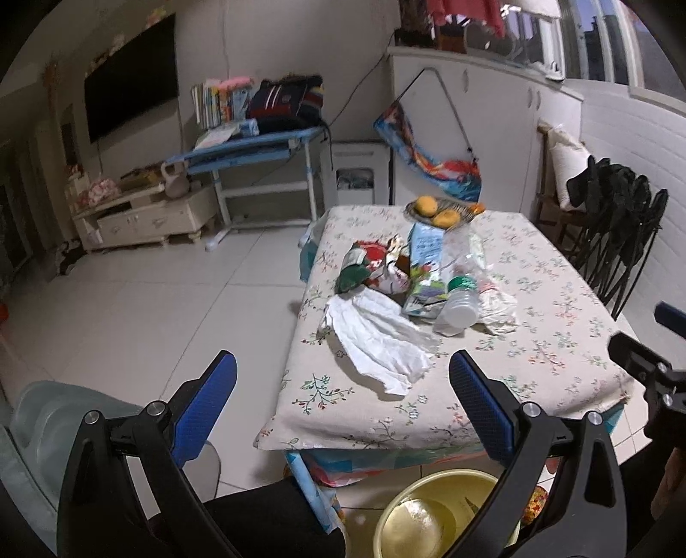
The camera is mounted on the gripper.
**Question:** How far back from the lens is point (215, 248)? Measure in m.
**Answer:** 1.380 m

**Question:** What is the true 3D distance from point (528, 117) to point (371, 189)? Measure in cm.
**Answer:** 99.5 cm

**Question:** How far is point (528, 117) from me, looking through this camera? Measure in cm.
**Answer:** 93.1 cm

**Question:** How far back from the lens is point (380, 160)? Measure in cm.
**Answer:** 122.4 cm

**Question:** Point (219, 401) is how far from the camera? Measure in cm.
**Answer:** 8.8 cm

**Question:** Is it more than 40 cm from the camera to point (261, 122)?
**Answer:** Yes

